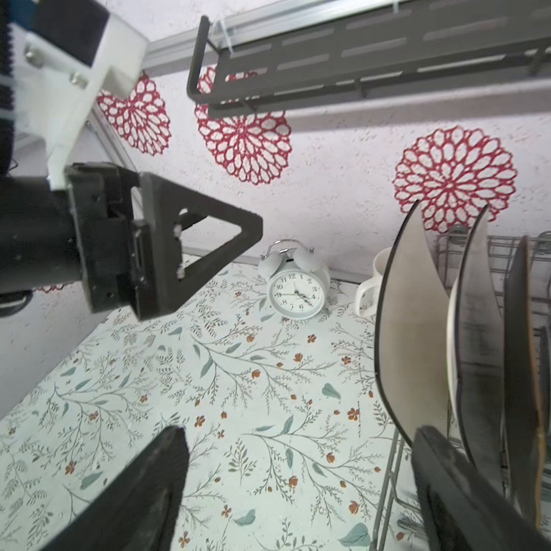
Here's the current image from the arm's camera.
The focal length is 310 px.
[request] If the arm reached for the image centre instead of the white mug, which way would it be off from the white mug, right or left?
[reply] left
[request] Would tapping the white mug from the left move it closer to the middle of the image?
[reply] no
